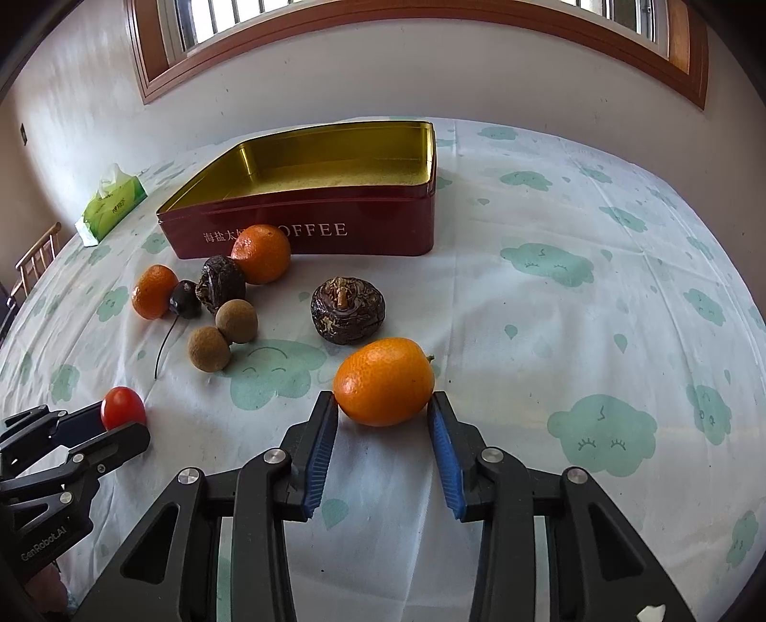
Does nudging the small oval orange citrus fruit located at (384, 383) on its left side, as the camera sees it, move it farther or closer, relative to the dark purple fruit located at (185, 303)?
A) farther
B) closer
A

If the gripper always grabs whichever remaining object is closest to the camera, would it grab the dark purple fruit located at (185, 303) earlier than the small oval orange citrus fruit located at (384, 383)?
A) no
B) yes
A

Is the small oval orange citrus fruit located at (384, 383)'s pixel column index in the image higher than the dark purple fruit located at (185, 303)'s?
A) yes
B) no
A

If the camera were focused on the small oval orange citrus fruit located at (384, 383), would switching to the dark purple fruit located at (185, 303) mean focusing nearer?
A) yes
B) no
B

